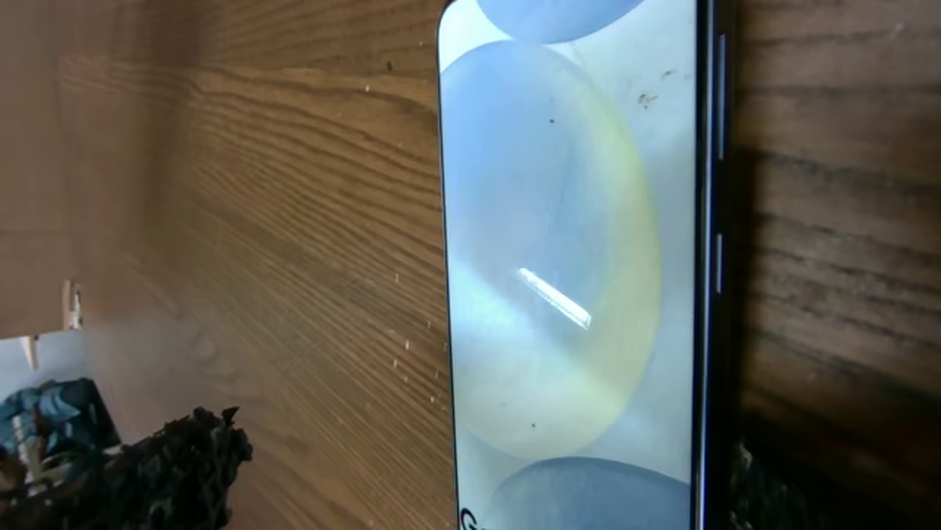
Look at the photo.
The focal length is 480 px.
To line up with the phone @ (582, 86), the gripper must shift right.
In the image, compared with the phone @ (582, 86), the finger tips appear lower.
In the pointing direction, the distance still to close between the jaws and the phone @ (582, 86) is 0.03 m.
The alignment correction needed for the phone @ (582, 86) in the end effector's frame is 0.02 m right and 0.06 m up.
